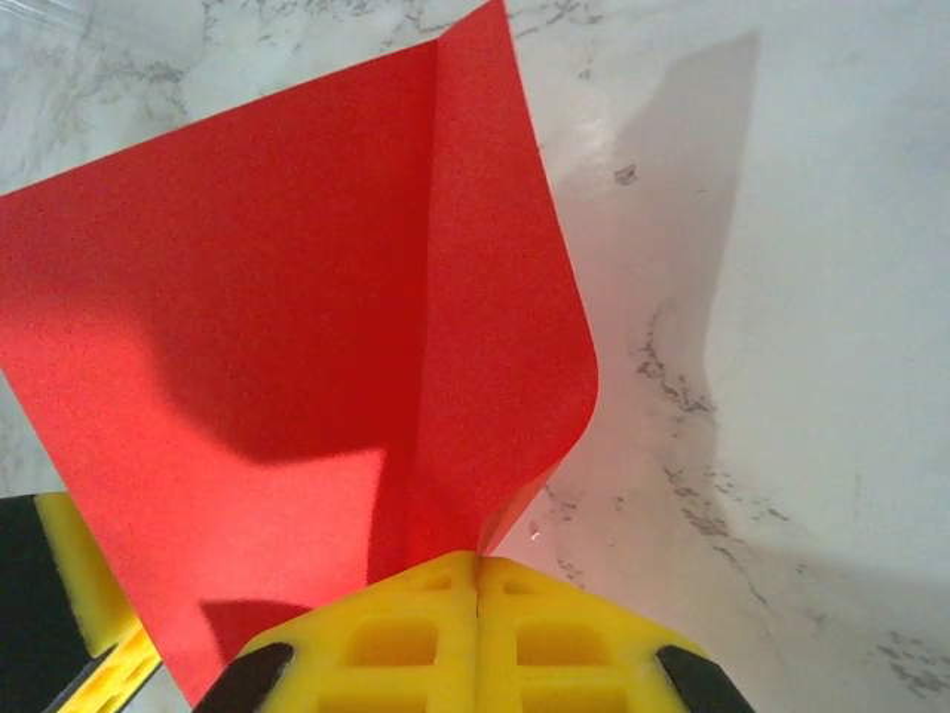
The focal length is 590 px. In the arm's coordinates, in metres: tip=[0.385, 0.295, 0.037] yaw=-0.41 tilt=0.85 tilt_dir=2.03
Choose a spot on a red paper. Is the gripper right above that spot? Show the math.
Red paper: at (299, 352)
Spot straight below the gripper: (555, 560)
Error right in the image ≈ -0.028 m
Error up in the image ≈ 0.038 m
Image right, in the arm's axes = (cos(yaw), sin(yaw)) = (cos(-0.41), sin(-0.41)) = (0.917, -0.399)
Image up, in the arm's axes = (-sin(yaw), cos(yaw)) = (0.399, 0.917)
Move = error right × image right + error up × image up = -0.028 × (0.917, -0.399) + 0.038 × (0.399, 0.917) = (-0.011, 0.046) m
Target = tip + move = (0.385, 0.295) + (-0.011, 0.046) = (0.374, 0.341) m
Length of the move = √((-0.011)² + 0.046²) = 0.047 m
Lined up (within 0.02 m)? 0.047 ≥ 0.02, so no
